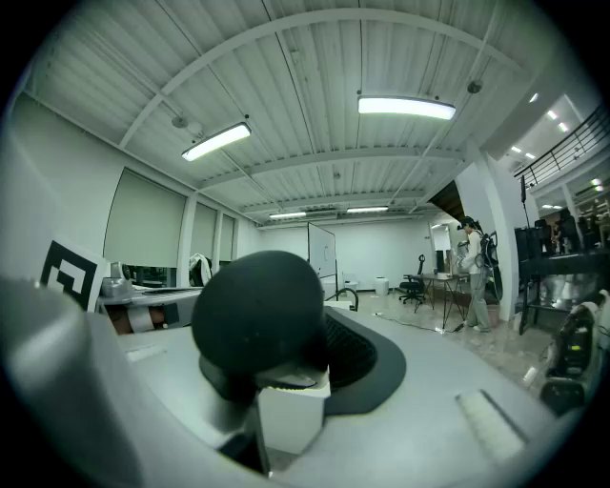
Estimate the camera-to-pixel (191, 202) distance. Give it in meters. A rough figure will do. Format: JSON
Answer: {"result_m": 2.8}
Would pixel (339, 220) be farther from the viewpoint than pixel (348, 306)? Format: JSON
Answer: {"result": true}
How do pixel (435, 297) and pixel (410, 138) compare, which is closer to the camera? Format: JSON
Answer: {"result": "pixel (410, 138)"}
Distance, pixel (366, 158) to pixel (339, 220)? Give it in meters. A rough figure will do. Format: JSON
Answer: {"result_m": 2.9}
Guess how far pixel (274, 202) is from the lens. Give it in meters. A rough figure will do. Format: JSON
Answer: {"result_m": 4.2}
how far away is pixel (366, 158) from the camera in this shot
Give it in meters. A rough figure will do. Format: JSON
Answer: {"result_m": 2.1}
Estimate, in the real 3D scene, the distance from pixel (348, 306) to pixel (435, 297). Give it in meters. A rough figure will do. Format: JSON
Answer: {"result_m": 3.0}
